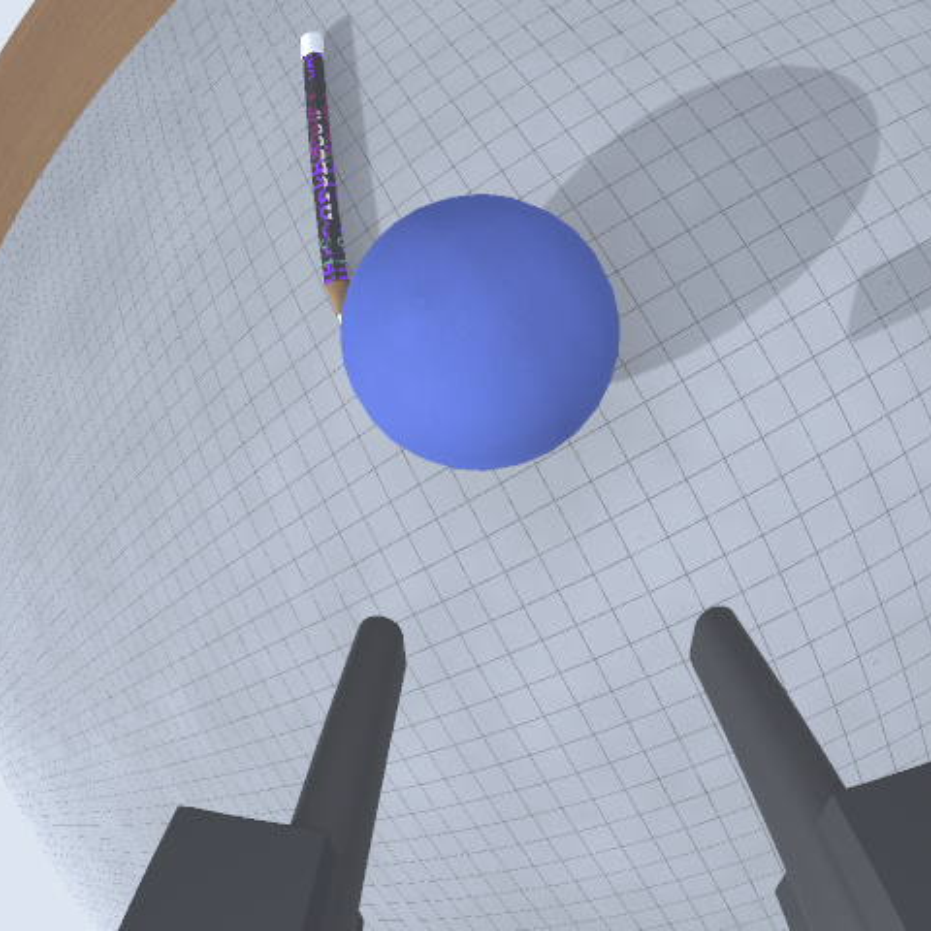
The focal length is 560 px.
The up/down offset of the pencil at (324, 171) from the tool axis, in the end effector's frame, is 11cm up.
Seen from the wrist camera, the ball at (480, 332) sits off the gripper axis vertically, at 6cm up.
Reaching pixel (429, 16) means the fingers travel 3cm left, 17cm up and 11cm forward.
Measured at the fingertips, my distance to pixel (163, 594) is 20cm.
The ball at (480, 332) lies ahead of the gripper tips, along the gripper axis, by 1cm.
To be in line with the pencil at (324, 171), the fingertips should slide 7cm left.
